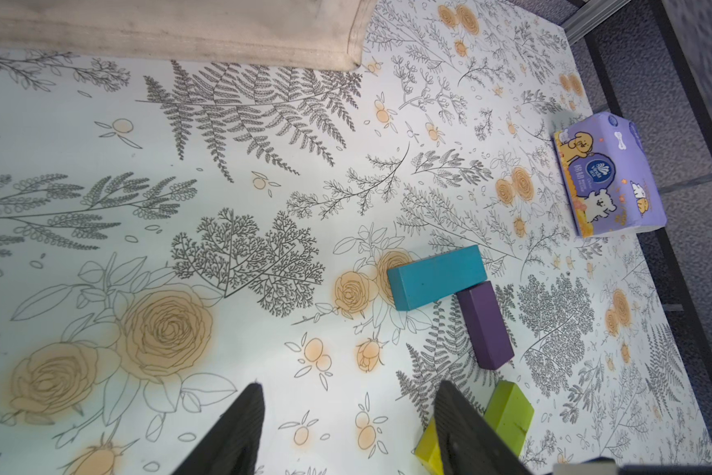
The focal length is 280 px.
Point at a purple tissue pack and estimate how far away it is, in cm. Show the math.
Pixel: (609, 181)
Opposite edges: (591, 116), (624, 232)
Size in pixels = √((624 - 591)² + (232 - 116)²) = 121 px
Real size ≈ 13.5 cm
Distance = focal length × real size / size in pixels = 280 × 13.5 / 121 = 31.2 cm
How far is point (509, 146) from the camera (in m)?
0.32
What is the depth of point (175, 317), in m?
0.14
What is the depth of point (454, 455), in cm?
8.0
